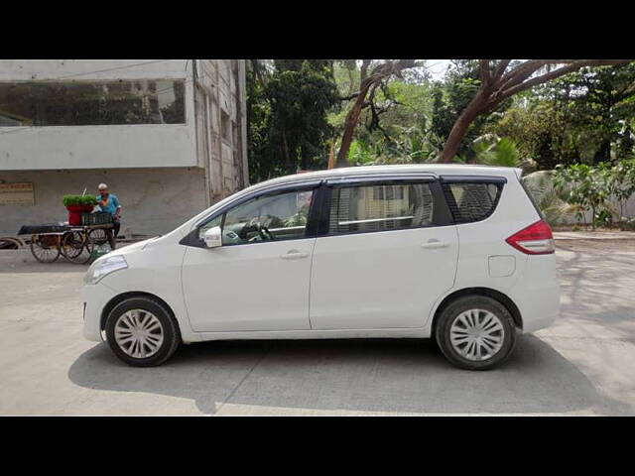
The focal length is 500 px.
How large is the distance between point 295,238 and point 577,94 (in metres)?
21.9

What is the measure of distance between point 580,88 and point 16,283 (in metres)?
22.5

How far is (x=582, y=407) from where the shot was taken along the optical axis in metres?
3.76

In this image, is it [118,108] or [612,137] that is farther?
[612,137]

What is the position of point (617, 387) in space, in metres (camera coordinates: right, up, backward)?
(2.45, -1.22, -4.11)

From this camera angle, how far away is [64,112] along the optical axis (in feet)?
55.4

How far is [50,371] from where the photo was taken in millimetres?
4754

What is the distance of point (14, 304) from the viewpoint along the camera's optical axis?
24.9ft

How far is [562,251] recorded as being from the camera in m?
12.1

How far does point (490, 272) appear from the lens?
4406mm

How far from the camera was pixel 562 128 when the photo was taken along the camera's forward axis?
22797mm

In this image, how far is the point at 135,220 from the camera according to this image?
60.2 ft

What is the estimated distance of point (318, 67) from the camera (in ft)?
80.0

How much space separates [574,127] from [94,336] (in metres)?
22.9

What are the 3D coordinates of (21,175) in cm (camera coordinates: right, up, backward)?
(-1062, 226, -1803)

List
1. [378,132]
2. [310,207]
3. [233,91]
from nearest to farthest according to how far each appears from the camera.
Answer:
[310,207], [233,91], [378,132]

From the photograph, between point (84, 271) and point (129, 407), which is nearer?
point (129, 407)

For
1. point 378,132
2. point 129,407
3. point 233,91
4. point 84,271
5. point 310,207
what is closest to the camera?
point 129,407

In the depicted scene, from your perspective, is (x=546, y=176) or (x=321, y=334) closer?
(x=321, y=334)

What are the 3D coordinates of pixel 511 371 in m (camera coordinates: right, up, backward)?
(1.73, -1.19, -4.49)

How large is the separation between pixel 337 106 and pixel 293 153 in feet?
11.0

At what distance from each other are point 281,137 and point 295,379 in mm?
22260

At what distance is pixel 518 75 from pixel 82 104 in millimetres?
13635
